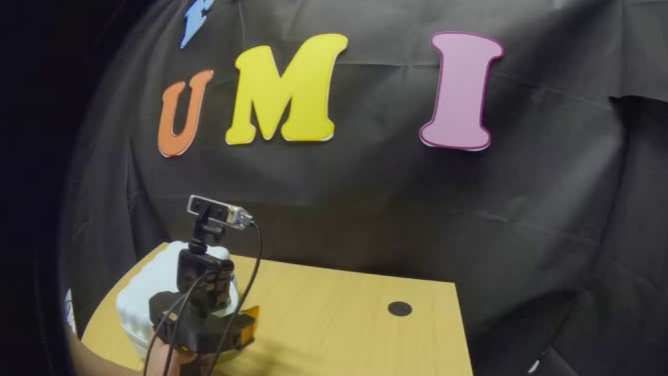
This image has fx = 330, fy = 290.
Report the point-to-point distance between point <519, 146> and point <299, 129>. Give it in millimeters. Tell me briefly.
The straight-line distance between point <519, 146> and point <299, 129> is 525 mm.
From where this photo was taken, how far away is point <299, 129> (millimeters)? Tell me briefly.
The depth of point <299, 129> is 773 mm.
Give me the depth of point <430, 332>. Give it in millimeters. Tell me briefly.
The photo places point <430, 332> at a depth of 540 mm.
please estimate depth for point <496, 84>
Give it in millimeters. Use a full sentence.
The estimated depth of point <496, 84> from the camera is 611 mm.
Depth reading at point <410, 178> (millimeters)? Tell me briefly.
Measured from the camera, point <410, 178> is 707 mm away.
Determine whether point <250, 373> is positioned at a distance of less than 210 mm from the camera. Answer yes or no.
no
